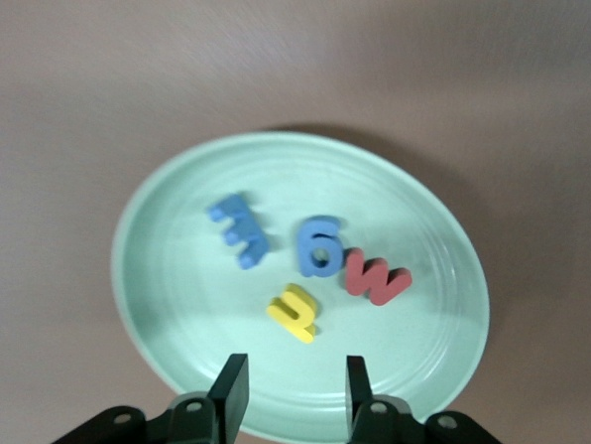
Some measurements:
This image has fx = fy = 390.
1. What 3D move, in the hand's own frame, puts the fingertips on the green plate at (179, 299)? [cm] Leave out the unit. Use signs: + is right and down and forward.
-7.6, -2.1, 7.4
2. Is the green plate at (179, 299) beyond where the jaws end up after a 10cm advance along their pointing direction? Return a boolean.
false
